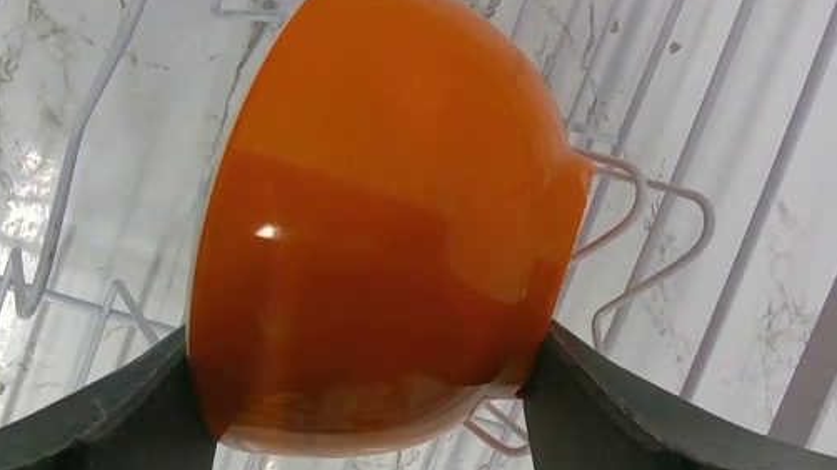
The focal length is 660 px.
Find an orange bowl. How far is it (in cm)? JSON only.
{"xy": [400, 197], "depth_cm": 11.1}
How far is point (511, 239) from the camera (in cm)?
12.1
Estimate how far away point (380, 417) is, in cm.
12.4
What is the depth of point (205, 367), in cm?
11.6
